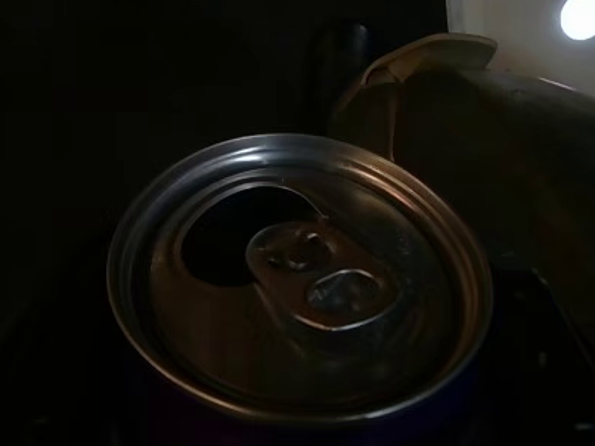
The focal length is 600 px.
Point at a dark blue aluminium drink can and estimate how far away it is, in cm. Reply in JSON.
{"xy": [298, 290], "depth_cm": 7.5}
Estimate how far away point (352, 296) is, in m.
0.075
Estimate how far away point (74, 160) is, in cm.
56.2
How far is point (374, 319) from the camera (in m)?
0.073
